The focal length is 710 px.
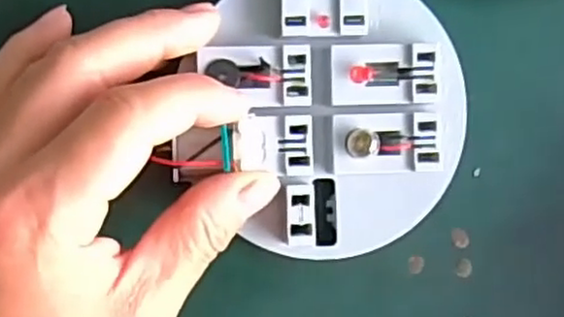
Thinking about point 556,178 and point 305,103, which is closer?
point 305,103

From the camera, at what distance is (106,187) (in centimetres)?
19.8

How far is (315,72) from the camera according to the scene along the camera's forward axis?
24.7cm

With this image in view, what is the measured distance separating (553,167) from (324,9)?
0.11m

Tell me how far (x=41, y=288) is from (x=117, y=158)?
4.1 cm

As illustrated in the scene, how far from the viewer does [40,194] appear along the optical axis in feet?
0.61

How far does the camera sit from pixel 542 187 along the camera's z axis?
0.28 meters

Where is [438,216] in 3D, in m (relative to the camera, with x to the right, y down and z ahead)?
(0.059, 0.022, 0.271)

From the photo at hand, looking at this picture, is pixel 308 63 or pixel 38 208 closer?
pixel 38 208

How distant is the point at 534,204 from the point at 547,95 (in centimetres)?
4.2

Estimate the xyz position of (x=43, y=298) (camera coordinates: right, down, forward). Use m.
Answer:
(-0.065, 0.038, 0.190)

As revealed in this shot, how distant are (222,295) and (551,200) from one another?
0.429 ft

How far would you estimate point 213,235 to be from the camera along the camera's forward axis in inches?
8.85

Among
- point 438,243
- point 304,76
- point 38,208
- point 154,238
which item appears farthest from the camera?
point 438,243

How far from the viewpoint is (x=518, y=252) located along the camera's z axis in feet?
0.91

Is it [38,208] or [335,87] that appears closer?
[38,208]

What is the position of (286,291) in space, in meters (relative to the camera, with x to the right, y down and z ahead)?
(0.002, 0.050, 0.267)

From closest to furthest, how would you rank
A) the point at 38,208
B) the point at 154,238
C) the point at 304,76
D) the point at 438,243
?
the point at 38,208
the point at 154,238
the point at 304,76
the point at 438,243

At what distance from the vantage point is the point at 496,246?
276 millimetres

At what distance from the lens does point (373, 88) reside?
0.817 ft

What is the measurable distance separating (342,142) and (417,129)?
27mm

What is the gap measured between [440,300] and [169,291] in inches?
4.32

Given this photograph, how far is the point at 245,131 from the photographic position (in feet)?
0.76
